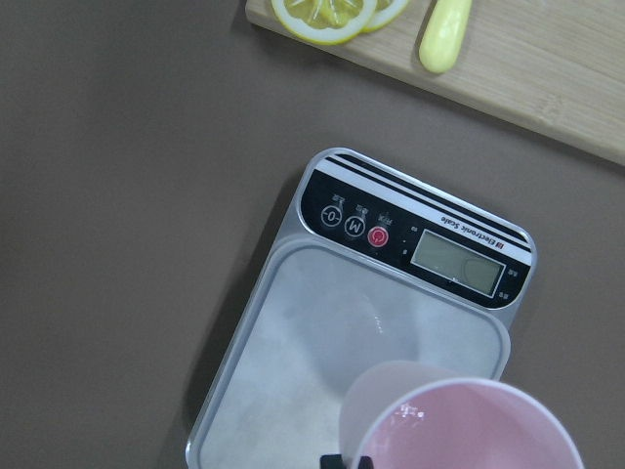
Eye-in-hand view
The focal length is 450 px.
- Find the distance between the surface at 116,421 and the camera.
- The depth is 0.269 metres.
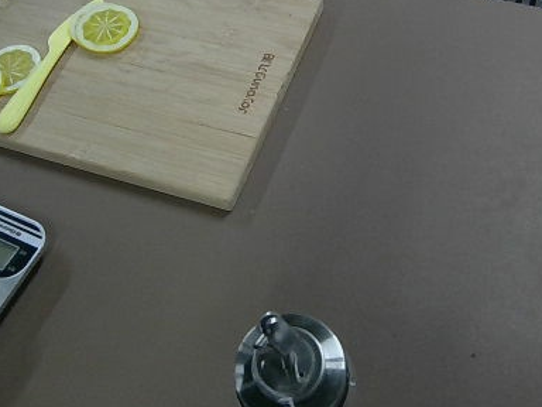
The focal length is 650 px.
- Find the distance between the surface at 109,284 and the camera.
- The depth is 0.514 metres.
